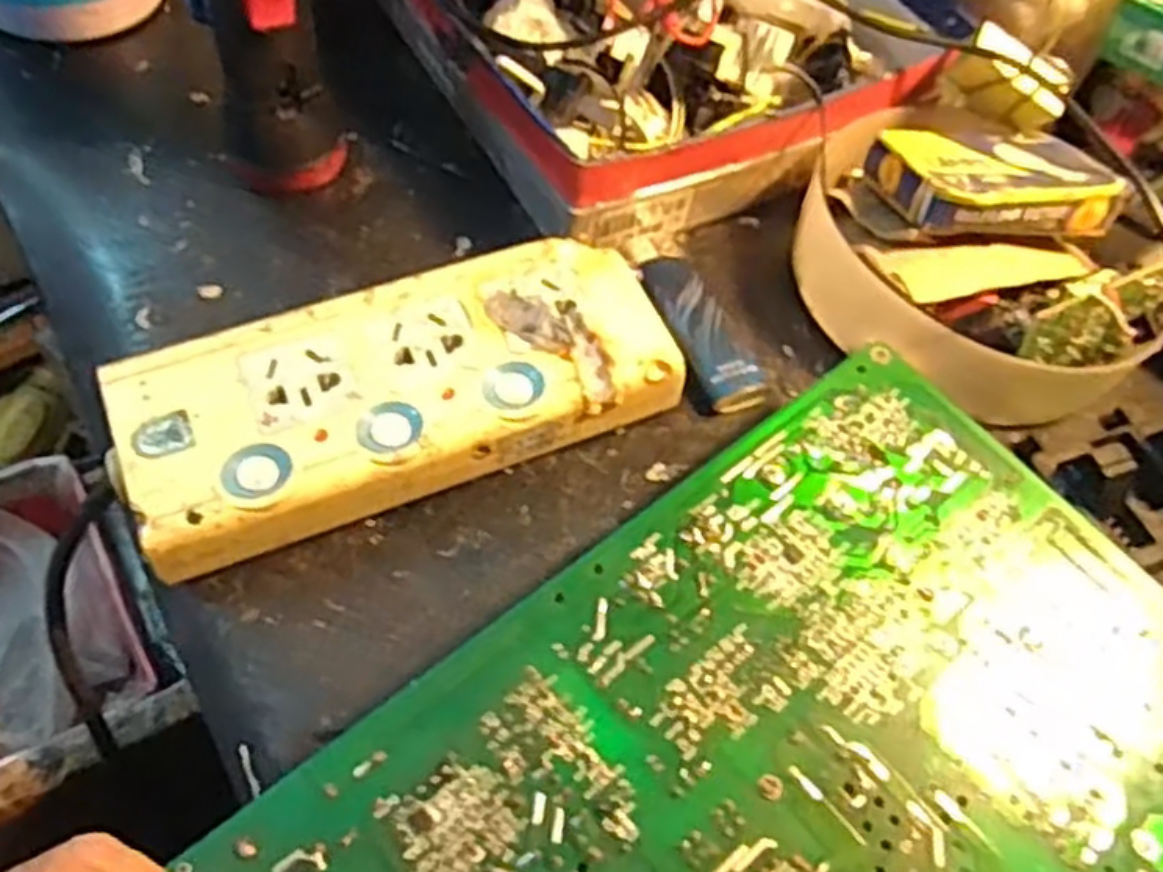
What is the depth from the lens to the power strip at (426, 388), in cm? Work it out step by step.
Opposite edges: (119, 486), (655, 306)
Actual size across the line of sight ≈ 18.7 cm
Size in pixels = √((655 − 119)² + (486 − 306)²) = 565 px
Focal length ≈ 990 px
Distance from the camera = focal length × actual size / size in pixels = 990 × 18.7 / 565 = 32.8 cm
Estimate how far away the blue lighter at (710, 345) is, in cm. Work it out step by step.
Opposite edges: (662, 257), (743, 409)
Actual size across the line of sight ≈ 6.3 cm
Size in pixels = √((743 − 662)² + (409 − 257)²) = 172 px
Distance from the camera = focal length × actual size / size in pixels = 990 × 6.3 / 172 = 36.3 cm
